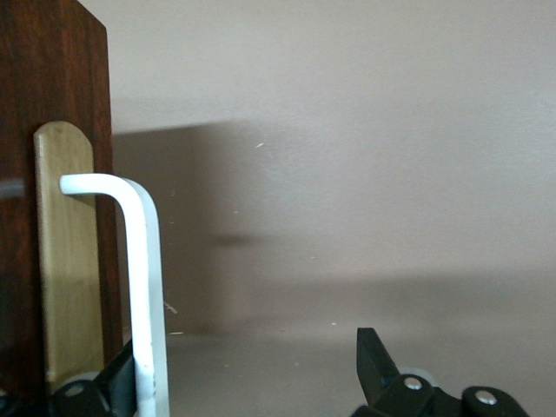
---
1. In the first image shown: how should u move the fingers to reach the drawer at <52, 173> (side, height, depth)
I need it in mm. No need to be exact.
In gripper coordinates, the offset from the fingertips to the drawer at <52, 173> is 78 mm left, 80 mm up and 28 mm back.
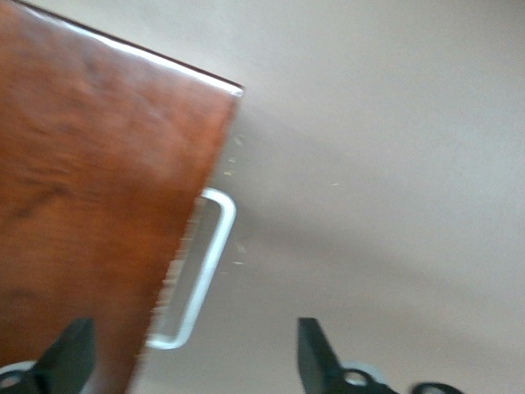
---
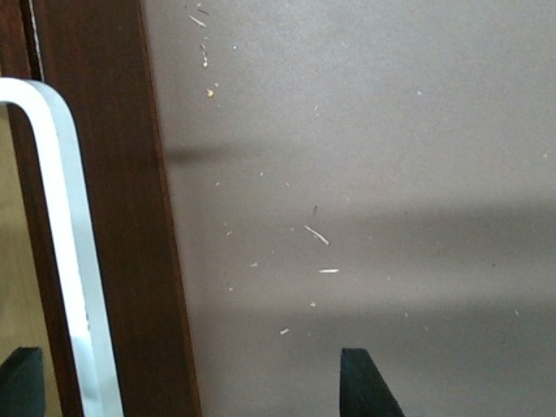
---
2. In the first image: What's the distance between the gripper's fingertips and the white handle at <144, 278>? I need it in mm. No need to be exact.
Straight-line range from the fingertips to the white handle at <144, 278>: 69 mm.
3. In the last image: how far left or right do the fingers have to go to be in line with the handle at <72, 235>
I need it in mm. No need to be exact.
The horizontal offset in the image from the tool tip to the handle at <72, 235> is 37 mm left.
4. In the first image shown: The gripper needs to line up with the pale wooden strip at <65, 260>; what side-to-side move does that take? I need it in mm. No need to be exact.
The TCP must translate sideways to align with the pale wooden strip at <65, 260>, by 74 mm left.
